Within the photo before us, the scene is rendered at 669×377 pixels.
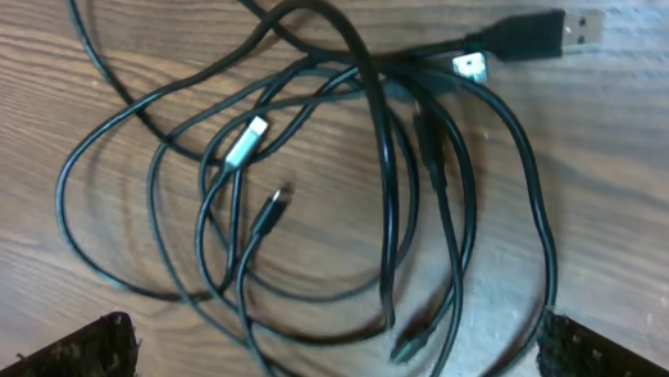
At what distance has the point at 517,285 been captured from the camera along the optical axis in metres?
0.191

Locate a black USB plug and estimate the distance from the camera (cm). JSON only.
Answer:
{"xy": [526, 35], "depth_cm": 16.2}

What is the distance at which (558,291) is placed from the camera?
0.606ft

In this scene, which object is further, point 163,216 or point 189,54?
point 163,216

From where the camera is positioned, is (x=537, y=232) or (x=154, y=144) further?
(x=154, y=144)

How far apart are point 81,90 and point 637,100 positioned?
30.0 cm

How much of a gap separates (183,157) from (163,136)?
17mm

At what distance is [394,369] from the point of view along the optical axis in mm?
230

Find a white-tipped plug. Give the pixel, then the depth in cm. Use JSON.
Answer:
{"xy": [244, 146], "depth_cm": 22.1}

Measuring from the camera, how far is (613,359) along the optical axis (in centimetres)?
7.1

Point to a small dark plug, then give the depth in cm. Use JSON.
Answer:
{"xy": [272, 207], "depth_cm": 22.9}

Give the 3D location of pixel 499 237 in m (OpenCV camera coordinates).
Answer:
(0.075, 0.023, 0.188)

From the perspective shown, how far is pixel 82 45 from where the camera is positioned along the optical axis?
0.839 feet

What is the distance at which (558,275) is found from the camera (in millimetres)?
182

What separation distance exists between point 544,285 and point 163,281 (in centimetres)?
23.4

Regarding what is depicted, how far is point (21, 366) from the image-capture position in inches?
2.59

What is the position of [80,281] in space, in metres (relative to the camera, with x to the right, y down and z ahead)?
(-0.197, 0.072, 0.323)

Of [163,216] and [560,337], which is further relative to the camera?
[163,216]

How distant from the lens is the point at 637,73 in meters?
0.152

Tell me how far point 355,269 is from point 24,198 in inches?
10.64
